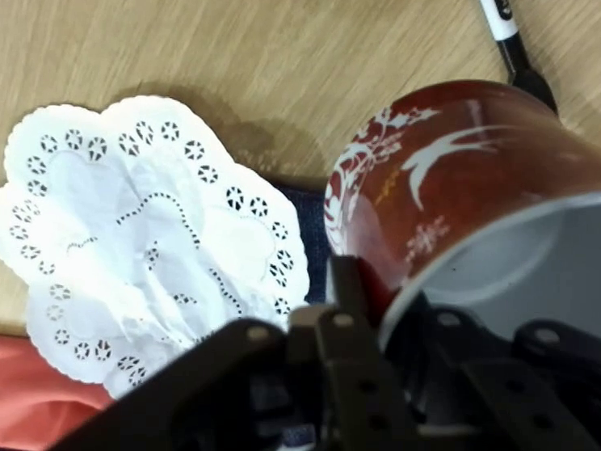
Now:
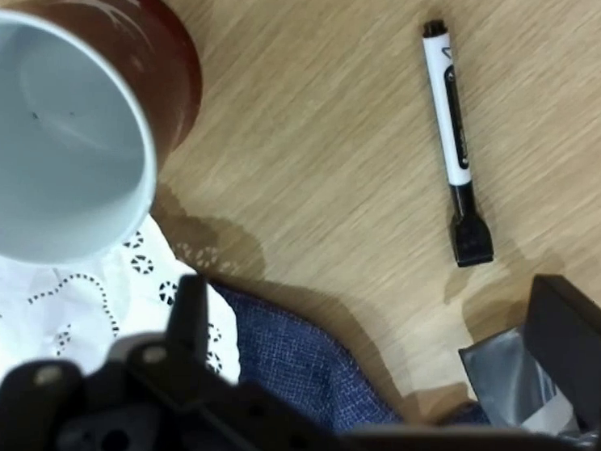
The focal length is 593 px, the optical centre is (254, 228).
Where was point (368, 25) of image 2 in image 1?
out of view
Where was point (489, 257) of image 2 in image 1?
[556, 118]
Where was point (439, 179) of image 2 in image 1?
[486, 39]
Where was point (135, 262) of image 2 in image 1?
[201, 173]
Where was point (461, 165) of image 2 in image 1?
[503, 16]
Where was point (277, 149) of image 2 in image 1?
[313, 38]
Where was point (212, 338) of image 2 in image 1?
[280, 234]
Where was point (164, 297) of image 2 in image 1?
[232, 203]
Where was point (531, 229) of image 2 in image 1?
[599, 77]
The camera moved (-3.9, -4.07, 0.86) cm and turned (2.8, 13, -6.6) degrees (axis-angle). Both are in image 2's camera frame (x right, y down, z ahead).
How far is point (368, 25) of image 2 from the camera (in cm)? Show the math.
In image 1: out of view, so can't triangulate
Depth ≈ 25.7 cm
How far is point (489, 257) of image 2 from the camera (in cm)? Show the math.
In image 1: (556, 118)
Lens distortion: small
Without the rotation = (556, 118) rotated by (-2.8, -13, 6.6) degrees = (408, 180)
Shift in x = 408 − 489 = -81 px
Pixels from centre = 408 − 254 = 154 px
Depth = (focal length × move right − pixels from centre × move ahead) / shift = (593 × (-3.9) − 154 × 0.86) / (-81) = (-2312.7 − 132.44) / (-81) = -2445.14 / (-81) = 30.2 cm
